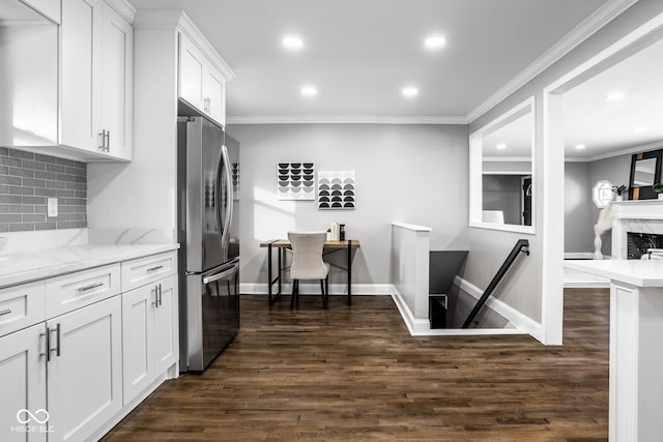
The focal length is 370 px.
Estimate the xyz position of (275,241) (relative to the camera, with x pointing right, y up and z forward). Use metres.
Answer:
(-0.73, -0.27, 4.84)

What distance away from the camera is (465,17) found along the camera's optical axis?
2.58 meters

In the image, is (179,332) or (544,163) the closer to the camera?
(179,332)

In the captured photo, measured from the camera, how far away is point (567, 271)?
761 cm

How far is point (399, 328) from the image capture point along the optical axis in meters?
3.72

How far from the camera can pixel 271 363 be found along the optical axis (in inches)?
112

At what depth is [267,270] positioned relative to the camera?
5203 mm

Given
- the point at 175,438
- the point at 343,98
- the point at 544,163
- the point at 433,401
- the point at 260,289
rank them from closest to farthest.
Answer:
the point at 175,438 < the point at 433,401 < the point at 544,163 < the point at 343,98 < the point at 260,289

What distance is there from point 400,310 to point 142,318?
2965 millimetres

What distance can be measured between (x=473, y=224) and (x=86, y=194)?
445cm

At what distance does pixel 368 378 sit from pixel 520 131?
5.27m

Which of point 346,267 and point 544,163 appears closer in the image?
point 544,163

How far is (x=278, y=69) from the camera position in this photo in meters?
3.51

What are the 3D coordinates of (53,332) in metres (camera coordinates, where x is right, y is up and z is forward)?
(-1.09, -0.44, 1.47)

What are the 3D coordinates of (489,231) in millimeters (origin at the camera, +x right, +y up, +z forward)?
(1941, -127, 4598)

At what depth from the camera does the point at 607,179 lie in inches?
344

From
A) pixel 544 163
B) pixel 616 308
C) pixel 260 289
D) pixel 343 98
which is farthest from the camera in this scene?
pixel 260 289

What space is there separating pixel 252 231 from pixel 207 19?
3.05 meters

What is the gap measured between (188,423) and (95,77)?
79.4 inches

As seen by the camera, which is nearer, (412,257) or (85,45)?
(85,45)

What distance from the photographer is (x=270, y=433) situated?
6.33 feet

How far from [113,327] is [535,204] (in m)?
3.48

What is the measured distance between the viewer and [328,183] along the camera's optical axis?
17.2 ft
